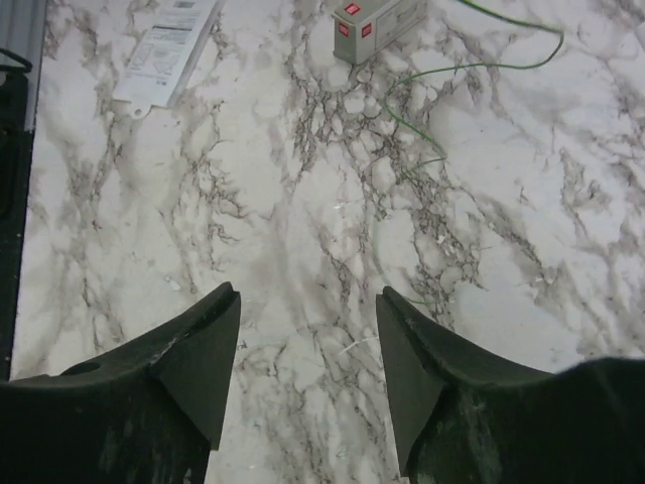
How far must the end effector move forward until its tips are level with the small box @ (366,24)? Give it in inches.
13.4

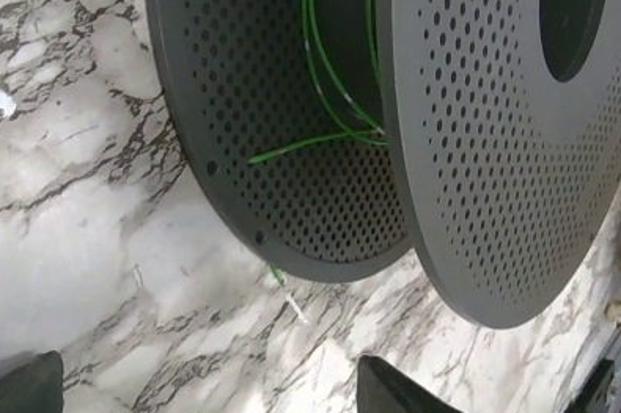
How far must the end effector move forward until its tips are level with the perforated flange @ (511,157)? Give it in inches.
1.8

